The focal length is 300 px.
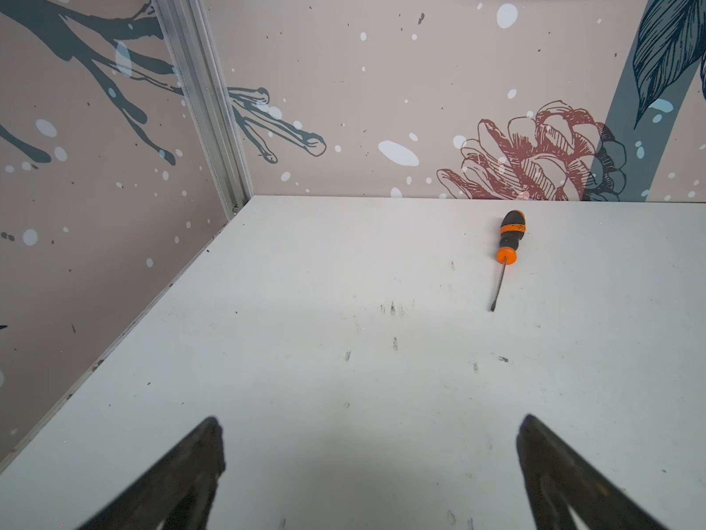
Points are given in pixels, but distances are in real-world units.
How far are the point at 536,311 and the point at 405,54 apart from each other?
33.4 centimetres

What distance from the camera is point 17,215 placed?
25.4 centimetres

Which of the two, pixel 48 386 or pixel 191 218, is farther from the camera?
pixel 191 218

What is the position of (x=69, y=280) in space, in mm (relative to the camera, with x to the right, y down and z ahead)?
(-266, 14, 293)

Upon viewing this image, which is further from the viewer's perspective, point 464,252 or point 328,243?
point 328,243

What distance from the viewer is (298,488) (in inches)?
6.96

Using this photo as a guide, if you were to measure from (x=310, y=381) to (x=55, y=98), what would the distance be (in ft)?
1.058

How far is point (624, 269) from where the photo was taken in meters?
0.290

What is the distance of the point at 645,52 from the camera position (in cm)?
33.8

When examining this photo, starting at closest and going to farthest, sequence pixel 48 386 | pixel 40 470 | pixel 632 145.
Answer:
pixel 40 470, pixel 48 386, pixel 632 145

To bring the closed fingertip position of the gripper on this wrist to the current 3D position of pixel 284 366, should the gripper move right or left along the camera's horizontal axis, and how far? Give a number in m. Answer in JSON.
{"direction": "left", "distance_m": 0.057}

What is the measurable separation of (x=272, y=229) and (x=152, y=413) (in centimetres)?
23.1

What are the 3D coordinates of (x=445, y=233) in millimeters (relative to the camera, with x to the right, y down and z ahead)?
(114, -37, 362)

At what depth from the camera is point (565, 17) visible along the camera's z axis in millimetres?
334

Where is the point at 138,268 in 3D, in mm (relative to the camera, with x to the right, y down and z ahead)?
(-251, 4, 362)

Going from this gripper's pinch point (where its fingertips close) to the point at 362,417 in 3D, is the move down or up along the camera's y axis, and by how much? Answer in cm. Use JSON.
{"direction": "down", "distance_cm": 4.8}

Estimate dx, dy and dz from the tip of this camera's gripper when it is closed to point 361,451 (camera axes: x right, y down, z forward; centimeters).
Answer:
(0.2, 6.0, 9.3)

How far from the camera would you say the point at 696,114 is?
0.360 meters

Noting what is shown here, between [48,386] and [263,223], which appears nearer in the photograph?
[48,386]

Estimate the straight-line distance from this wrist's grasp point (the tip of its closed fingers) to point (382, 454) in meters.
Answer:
0.110

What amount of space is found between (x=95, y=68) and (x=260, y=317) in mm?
285

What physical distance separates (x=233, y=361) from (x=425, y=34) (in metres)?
0.411

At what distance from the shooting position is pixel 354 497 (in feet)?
0.559

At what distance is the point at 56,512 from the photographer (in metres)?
0.180

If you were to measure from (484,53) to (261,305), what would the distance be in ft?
1.287

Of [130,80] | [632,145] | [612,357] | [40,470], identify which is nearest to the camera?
[40,470]

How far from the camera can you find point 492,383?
21.3 centimetres
